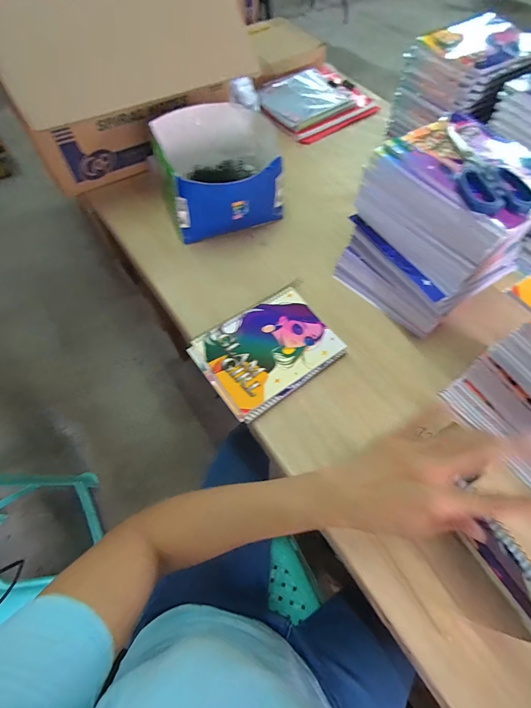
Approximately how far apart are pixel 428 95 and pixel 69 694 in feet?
2.996

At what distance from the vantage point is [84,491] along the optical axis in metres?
1.148

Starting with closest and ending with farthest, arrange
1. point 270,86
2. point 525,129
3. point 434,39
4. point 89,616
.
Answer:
point 89,616 < point 525,129 < point 434,39 < point 270,86

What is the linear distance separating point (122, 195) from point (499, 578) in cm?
91.2

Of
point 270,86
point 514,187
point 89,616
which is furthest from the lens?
point 270,86

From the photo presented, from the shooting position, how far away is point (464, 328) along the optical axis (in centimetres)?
68.6

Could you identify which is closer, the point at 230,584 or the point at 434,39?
the point at 230,584

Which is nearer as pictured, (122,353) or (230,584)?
(230,584)

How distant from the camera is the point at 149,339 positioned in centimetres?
165.2

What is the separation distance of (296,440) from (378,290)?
0.293 metres

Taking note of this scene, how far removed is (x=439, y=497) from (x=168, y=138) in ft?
2.419

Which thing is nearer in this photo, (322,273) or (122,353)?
(322,273)

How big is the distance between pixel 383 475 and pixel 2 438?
1.826 m

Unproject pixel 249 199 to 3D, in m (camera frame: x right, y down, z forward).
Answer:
(-0.029, -0.279, 0.595)

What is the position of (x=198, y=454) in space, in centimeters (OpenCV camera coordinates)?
(-29.1, 43.5, 142.8)

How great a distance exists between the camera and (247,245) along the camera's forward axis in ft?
2.170

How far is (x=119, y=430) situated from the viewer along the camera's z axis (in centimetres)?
143.0

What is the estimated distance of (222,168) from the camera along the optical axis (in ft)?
2.425

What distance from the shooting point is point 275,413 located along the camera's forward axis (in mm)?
487

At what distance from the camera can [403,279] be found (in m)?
0.504

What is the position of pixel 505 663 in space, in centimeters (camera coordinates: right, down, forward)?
(25.9, 33.5, 35.6)

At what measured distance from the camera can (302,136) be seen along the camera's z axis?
2.815ft

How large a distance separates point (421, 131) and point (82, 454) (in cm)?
152.8
